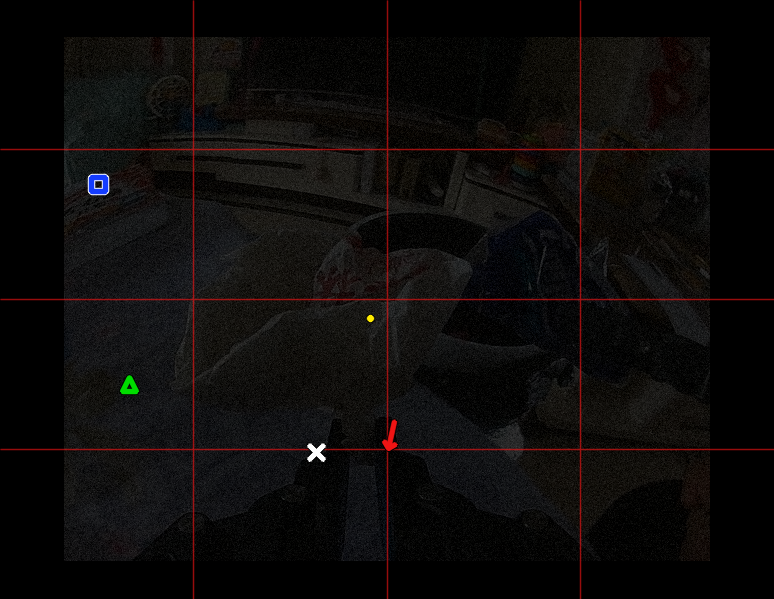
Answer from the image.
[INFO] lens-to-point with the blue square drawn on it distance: 30.2 centimeters.
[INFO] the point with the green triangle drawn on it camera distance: 15.5 centimeters.
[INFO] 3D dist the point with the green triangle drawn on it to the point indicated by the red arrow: 16.4 centimeters.
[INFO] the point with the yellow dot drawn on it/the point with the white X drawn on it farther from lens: The point with the white X drawn on it.
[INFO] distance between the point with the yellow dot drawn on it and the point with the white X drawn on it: 10.2 centimeters.
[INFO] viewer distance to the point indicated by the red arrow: 9.3 centimeters.
